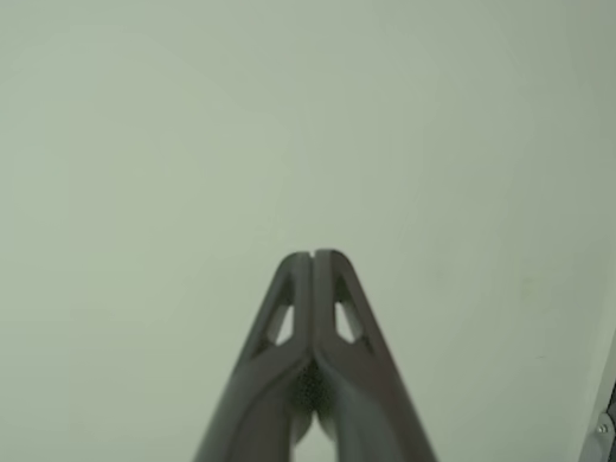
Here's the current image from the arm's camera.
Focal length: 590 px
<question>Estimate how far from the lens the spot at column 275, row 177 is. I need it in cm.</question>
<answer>65 centimeters</answer>
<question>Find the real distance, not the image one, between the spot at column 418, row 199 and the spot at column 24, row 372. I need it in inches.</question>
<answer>22 inches</answer>
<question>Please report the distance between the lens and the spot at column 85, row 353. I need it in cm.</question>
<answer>75 centimeters</answer>
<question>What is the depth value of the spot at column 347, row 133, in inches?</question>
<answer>25 inches</answer>
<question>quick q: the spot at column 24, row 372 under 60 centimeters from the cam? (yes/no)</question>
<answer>No</answer>
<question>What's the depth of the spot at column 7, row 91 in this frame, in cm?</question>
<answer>58 centimeters</answer>
